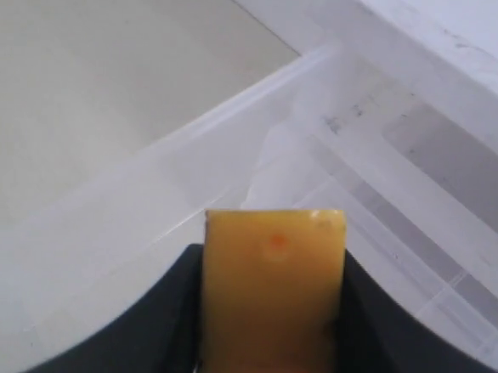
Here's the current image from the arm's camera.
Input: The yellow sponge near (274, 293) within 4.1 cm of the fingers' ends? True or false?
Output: True
